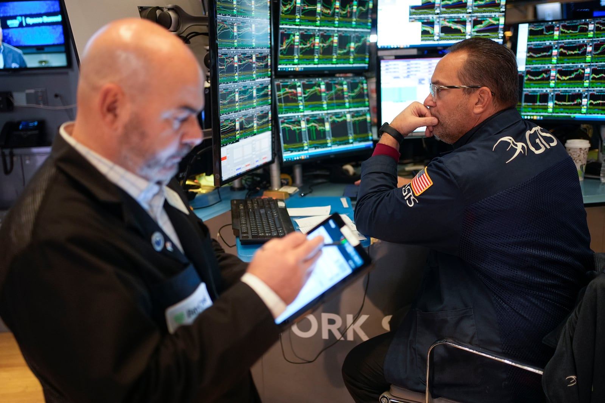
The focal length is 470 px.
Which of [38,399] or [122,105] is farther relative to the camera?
[38,399]

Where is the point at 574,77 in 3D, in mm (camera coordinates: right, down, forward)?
(1418, -645, 2451)

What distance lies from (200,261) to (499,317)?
97 cm

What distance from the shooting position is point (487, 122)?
1551 mm

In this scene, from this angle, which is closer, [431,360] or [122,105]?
[122,105]

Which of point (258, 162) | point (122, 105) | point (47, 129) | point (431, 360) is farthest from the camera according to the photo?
point (47, 129)

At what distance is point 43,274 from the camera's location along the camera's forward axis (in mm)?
681

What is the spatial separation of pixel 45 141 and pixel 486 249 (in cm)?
363

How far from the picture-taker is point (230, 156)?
74.5 inches

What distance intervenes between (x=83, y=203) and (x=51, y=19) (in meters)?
3.64

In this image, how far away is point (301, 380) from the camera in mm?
2180

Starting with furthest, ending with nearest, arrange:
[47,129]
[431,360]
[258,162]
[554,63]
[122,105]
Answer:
[47,129]
[554,63]
[258,162]
[431,360]
[122,105]

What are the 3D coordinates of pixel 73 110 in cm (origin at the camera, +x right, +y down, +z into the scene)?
(-189, -75, 390)

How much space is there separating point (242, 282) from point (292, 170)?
1641 mm

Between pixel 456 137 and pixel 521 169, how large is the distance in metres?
0.32

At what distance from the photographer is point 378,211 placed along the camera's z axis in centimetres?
151

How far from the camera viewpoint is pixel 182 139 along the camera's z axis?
2.58ft

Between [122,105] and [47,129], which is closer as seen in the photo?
[122,105]

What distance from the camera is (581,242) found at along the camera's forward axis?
4.96 ft

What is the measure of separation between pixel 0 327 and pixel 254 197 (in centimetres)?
193

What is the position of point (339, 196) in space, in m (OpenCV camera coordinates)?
(0.17, -0.02, 2.16)

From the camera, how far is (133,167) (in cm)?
78

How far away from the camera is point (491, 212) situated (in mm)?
1395
